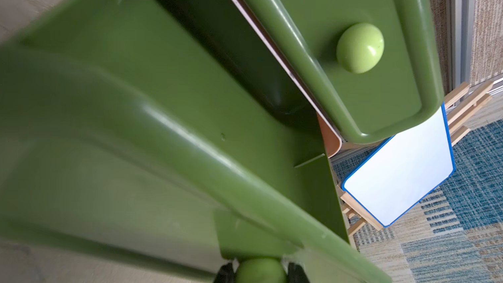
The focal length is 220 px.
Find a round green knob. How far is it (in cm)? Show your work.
Location: (360, 45)
Opposite edges: (342, 35), (379, 60)
Span in pixels = √((379 − 342)² + (60 − 35)²) = 45 px
Physical span ≈ 2.3 cm
Depth = focal length × physical span ÷ span in pixels = 220 × 2.3 ÷ 45 = 11.2 cm
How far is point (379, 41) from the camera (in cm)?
11.4
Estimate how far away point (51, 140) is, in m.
0.045
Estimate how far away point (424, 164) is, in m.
0.463
